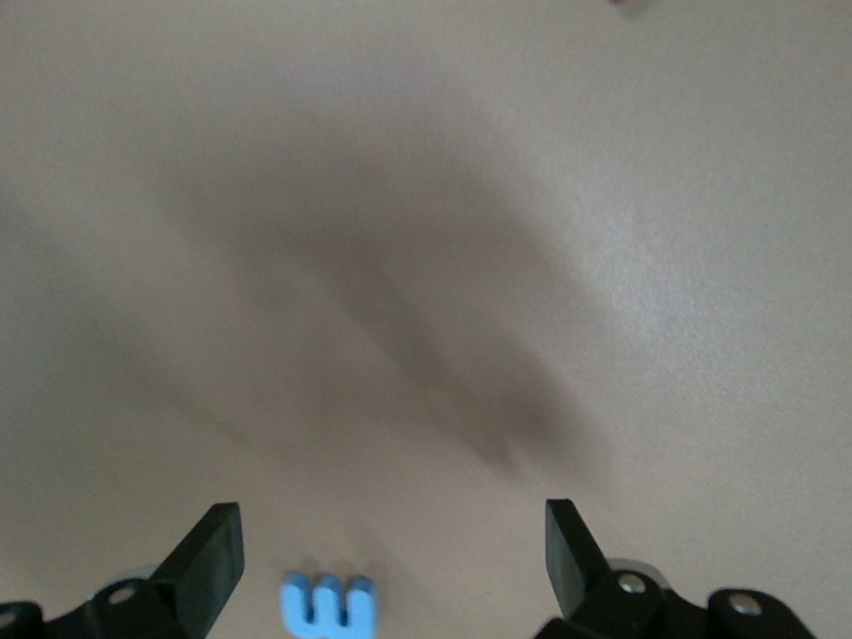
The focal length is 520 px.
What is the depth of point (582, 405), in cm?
17.8
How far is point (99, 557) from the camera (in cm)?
21.9
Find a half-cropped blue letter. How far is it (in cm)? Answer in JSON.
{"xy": [326, 601], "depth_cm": 19.7}
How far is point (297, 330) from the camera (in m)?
0.19
